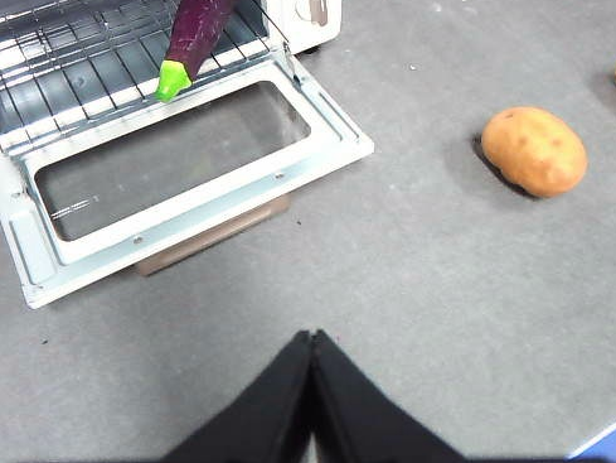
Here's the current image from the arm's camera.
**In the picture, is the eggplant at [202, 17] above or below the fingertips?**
above

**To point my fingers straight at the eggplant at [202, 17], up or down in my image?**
up

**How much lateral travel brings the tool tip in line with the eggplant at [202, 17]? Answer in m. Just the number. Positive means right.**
-0.090

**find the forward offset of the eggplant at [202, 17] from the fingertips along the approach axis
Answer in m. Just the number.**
0.398

